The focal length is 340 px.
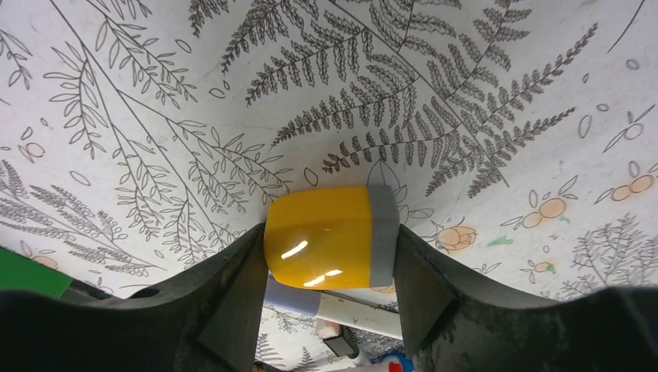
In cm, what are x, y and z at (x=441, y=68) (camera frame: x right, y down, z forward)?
(3.6, -4.0, 11.0)

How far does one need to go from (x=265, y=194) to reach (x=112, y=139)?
5.9cm

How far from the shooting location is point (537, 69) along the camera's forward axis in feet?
0.366

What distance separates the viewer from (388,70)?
11.0cm

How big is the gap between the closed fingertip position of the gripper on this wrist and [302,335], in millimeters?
93

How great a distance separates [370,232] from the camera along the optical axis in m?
0.125

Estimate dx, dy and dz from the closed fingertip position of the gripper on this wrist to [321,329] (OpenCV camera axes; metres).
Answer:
(-0.005, 0.058, 0.032)

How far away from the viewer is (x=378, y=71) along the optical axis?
11.0 centimetres

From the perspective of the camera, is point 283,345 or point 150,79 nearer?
point 150,79

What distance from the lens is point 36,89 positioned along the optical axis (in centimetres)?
10.8

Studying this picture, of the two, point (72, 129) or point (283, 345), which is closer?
point (72, 129)

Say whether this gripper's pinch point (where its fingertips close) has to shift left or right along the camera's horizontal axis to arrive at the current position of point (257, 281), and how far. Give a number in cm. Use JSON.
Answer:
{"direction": "left", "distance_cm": 2.6}

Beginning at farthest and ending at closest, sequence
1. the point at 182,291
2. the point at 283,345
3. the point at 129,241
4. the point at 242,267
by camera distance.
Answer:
the point at 283,345 > the point at 129,241 > the point at 242,267 > the point at 182,291

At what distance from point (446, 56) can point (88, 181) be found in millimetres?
140

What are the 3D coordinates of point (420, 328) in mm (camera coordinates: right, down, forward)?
(26, 40, 96)

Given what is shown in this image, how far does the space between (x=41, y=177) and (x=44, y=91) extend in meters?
0.039

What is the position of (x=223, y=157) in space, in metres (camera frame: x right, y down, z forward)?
(-0.041, -0.012, 0.127)

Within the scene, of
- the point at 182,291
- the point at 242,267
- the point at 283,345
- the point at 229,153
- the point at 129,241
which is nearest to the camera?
the point at 182,291

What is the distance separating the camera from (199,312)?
0.228 ft

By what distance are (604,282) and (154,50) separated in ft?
0.802

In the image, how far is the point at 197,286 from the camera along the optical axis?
0.256 feet

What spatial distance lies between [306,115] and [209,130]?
0.035 metres

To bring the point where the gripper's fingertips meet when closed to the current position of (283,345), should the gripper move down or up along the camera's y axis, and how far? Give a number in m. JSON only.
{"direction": "down", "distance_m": 0.080}

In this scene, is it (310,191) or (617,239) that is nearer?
(310,191)

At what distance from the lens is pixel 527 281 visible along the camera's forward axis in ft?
0.601

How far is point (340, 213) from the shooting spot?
12.6cm

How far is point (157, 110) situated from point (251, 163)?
3.7 cm
